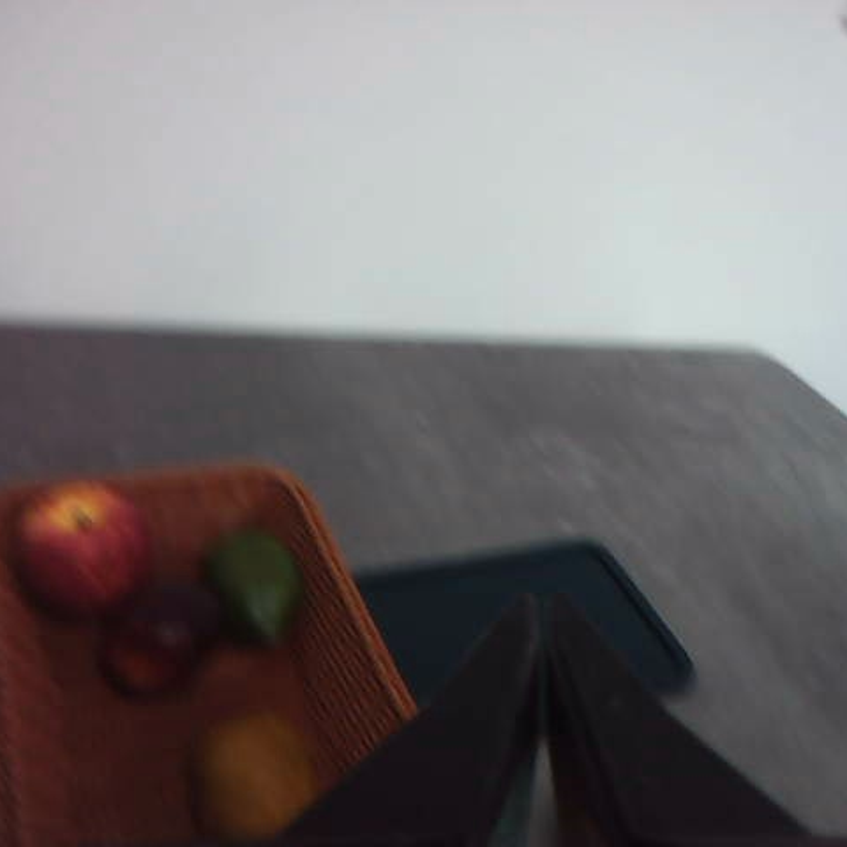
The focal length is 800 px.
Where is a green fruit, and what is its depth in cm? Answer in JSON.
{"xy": [253, 574], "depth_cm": 48.8}
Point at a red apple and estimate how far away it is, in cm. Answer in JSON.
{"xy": [83, 537], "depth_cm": 44.7}
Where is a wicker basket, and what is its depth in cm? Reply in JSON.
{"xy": [80, 759], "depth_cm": 41.6}
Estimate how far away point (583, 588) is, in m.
0.672
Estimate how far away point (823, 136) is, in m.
1.055
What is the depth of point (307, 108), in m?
0.718
